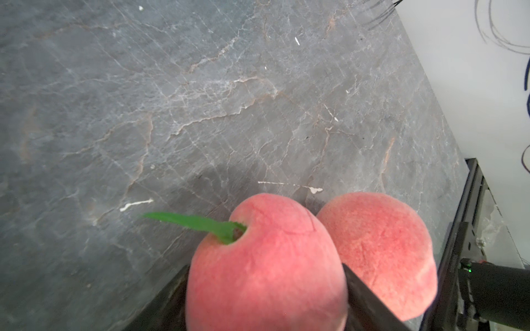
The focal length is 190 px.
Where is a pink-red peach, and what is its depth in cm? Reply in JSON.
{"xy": [267, 282], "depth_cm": 6.2}
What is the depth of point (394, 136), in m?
0.264
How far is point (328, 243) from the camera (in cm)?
7.8
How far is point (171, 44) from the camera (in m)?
0.131
